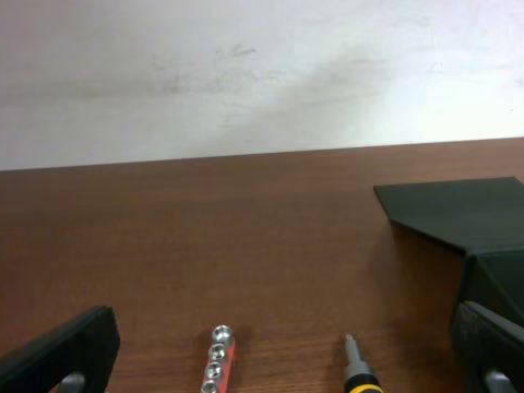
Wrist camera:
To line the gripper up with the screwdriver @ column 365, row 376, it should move 5.2 centimeters right and 13.9 centimeters down.
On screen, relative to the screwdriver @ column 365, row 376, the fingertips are higher.
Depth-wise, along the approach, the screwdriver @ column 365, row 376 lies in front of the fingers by 8.9 centimeters.
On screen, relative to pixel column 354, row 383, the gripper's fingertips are higher.
